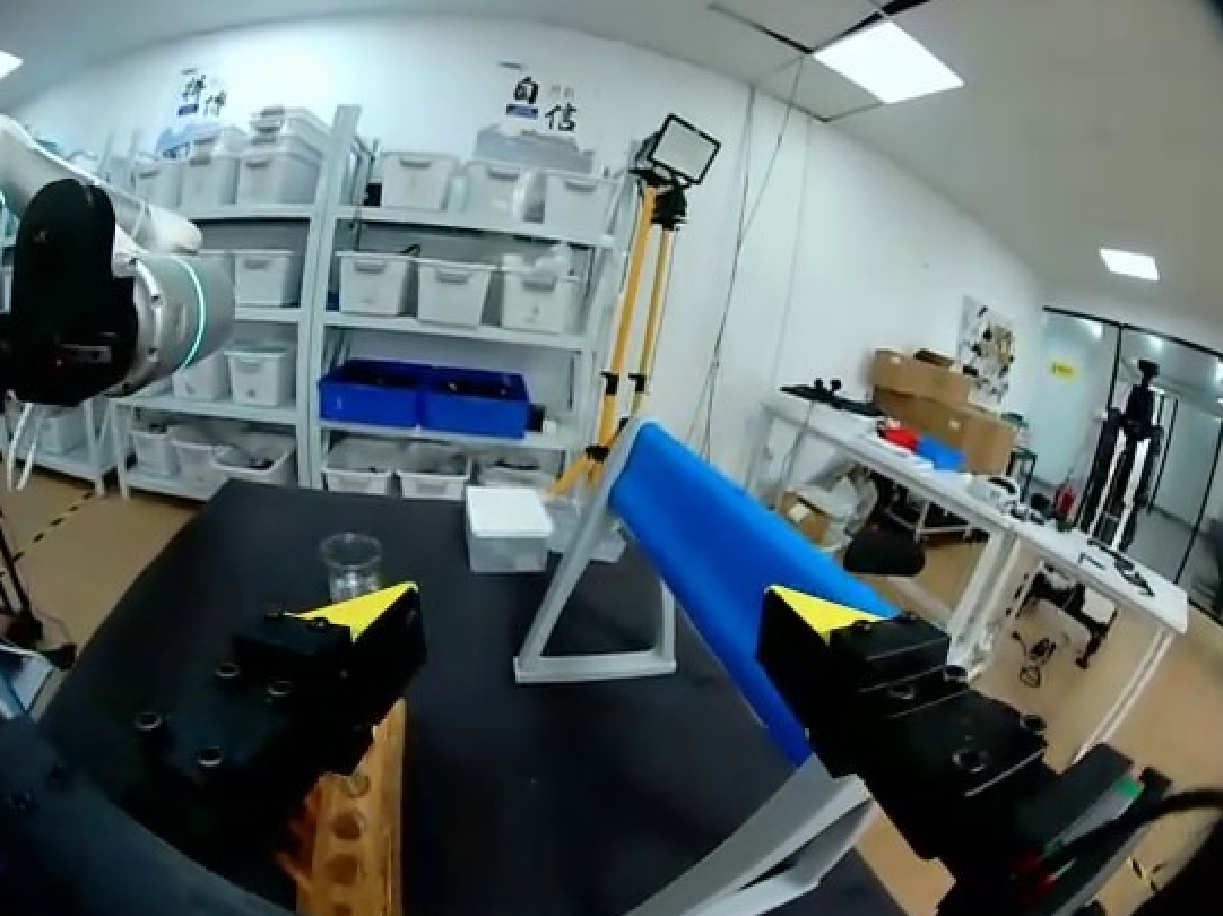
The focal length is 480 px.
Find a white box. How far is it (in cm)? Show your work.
Pixel: (507, 519)
Edges: (469, 530), (550, 530)
Apparent span = 550 − 469 = 81 px
True span ≈ 10.3 cm
Distance = focal length × true span / apparent span = 480 × 10.3 / 81 = 61.0 cm
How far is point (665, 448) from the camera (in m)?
0.321
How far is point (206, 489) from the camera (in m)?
1.617
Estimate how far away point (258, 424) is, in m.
1.885
